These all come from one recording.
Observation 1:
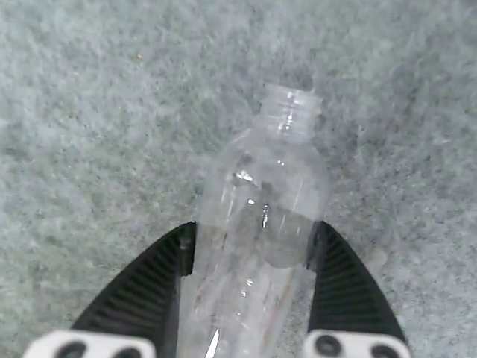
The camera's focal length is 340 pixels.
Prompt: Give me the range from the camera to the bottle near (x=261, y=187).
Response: 12.9cm

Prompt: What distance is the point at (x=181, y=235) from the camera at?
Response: 12.0cm

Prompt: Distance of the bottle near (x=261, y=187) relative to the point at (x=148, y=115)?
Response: 5.1cm

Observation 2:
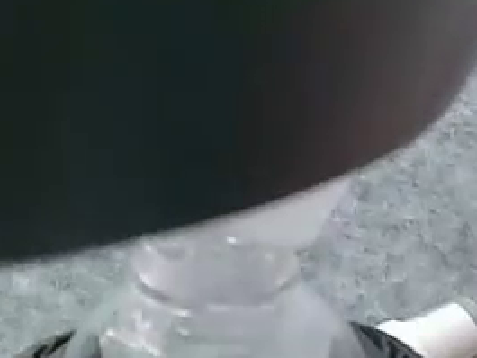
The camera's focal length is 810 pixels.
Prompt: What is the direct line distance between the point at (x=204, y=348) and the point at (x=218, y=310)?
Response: 0.5cm

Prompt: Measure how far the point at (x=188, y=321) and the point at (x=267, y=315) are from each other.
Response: 1.1cm

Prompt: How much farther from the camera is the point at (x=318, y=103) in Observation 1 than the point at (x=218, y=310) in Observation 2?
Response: 2.0cm

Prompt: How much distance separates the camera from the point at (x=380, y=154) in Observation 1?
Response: 13.7cm

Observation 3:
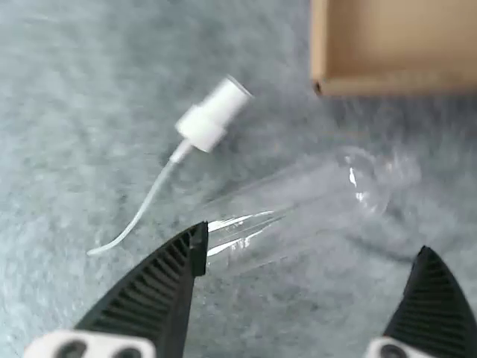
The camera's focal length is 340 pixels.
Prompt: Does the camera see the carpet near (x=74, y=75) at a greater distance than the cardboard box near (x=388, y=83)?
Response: yes

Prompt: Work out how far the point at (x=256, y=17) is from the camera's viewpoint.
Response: 20.1cm

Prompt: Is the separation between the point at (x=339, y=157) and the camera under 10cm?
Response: no

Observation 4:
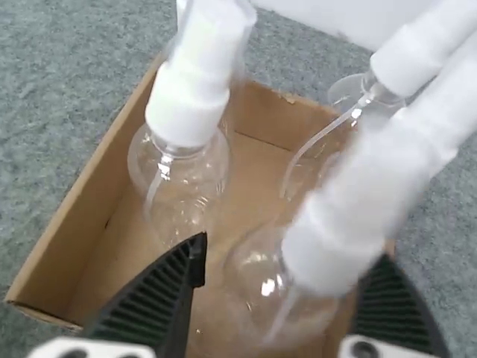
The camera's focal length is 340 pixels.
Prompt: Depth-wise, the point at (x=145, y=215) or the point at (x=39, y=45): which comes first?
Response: the point at (x=145, y=215)

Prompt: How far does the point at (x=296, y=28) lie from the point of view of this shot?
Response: 32.3cm

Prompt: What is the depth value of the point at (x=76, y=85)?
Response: 24.3cm

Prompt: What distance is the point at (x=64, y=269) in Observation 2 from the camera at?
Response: 25.6cm

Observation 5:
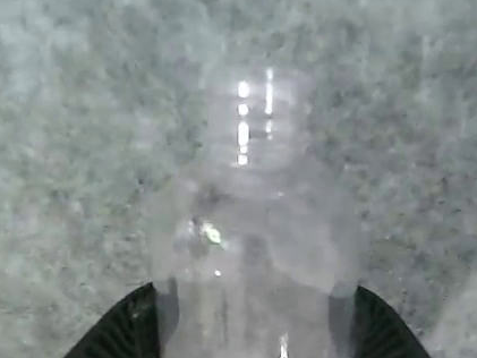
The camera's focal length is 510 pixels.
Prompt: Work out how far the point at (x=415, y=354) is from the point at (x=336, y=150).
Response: 4.7cm

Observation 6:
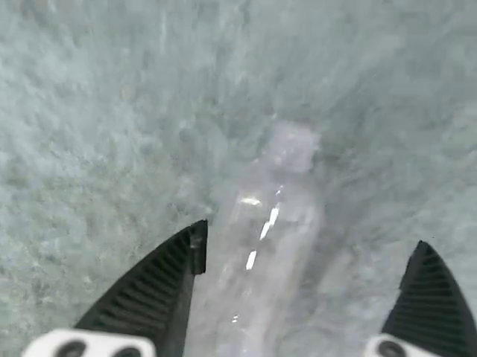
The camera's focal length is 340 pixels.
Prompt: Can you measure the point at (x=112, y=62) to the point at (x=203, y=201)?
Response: 7.0cm

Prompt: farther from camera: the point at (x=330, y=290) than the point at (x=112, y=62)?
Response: yes

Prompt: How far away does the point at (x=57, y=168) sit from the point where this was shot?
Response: 14.6cm

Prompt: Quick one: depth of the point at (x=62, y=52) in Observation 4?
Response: 25.4cm

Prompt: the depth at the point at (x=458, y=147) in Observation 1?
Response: 13.8cm

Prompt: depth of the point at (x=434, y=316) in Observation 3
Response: 8.7cm

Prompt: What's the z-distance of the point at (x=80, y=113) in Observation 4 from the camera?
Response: 23.4cm

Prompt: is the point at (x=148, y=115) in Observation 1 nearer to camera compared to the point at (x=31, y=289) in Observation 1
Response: yes

